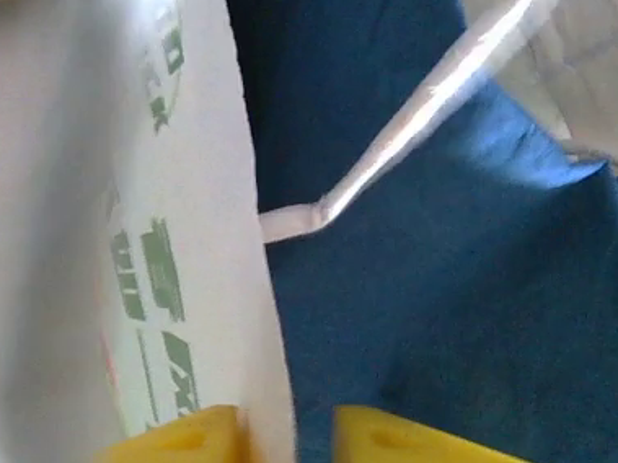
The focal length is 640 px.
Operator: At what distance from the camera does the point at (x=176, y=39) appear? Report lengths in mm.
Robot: 97mm.
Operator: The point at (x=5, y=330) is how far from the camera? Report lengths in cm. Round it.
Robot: 29cm.
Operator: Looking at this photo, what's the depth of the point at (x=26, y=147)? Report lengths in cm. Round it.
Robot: 31cm.
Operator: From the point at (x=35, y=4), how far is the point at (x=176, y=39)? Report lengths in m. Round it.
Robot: 0.28m.
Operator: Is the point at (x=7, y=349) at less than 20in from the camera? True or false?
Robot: True.
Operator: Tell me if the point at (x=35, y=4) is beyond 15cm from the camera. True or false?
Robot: True.
